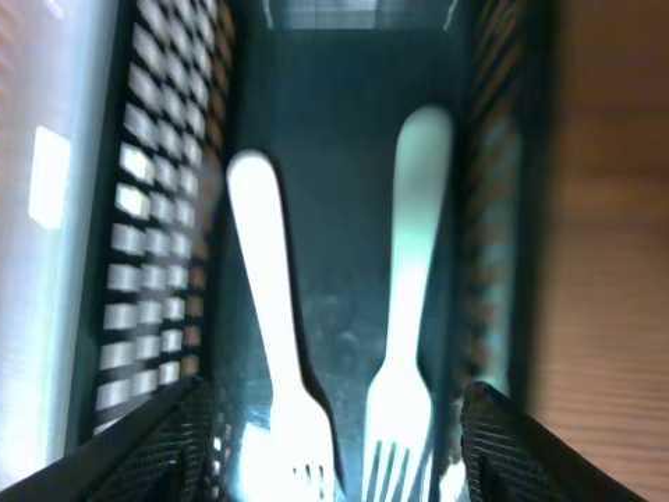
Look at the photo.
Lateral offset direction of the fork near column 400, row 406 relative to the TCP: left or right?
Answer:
Right.
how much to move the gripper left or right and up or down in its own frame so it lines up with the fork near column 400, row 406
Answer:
Right by 3 centimetres; down by 7 centimetres.
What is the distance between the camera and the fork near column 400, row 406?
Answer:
19 centimetres.
